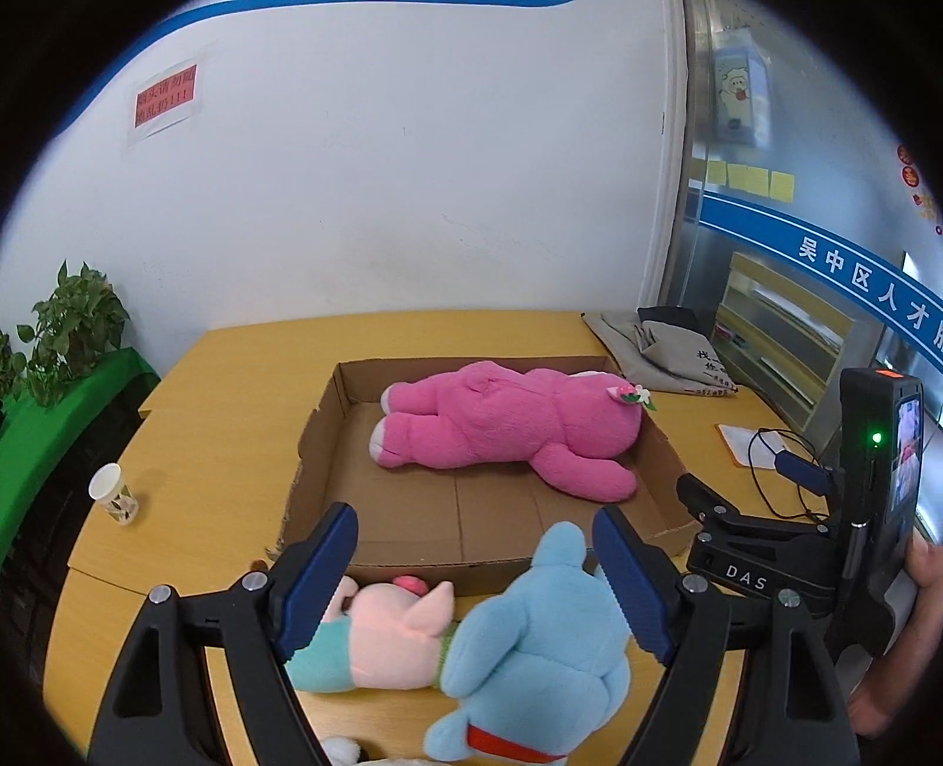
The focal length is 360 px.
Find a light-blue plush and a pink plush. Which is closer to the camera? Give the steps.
Light-blue plush: pixel (535, 669), depth ≈ 19.5 cm
Pink plush: pixel (476, 413), depth ≈ 42.1 cm
Compare the depths: 19.5 < 42.1
Closer: light-blue plush
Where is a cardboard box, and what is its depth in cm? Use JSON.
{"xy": [472, 525], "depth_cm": 39.9}
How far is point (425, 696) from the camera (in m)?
0.239
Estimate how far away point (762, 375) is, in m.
0.685
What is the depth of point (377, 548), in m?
0.364
